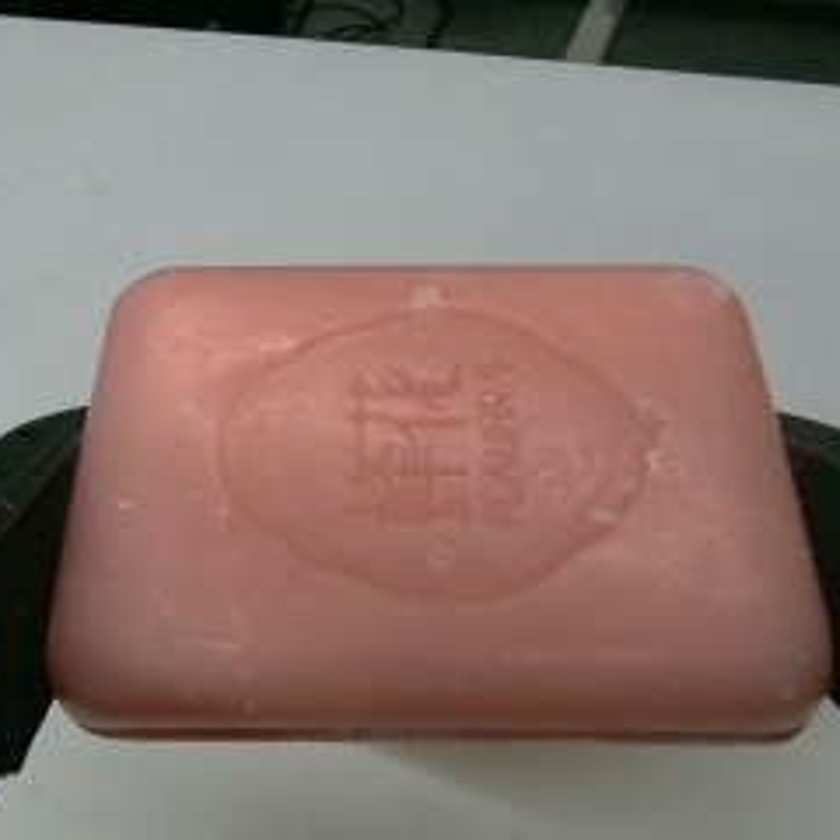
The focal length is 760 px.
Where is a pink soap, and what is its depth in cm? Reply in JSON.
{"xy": [435, 530], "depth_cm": 7.3}
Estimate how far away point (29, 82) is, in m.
0.391
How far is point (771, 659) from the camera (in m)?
0.068
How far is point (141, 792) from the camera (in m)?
0.196
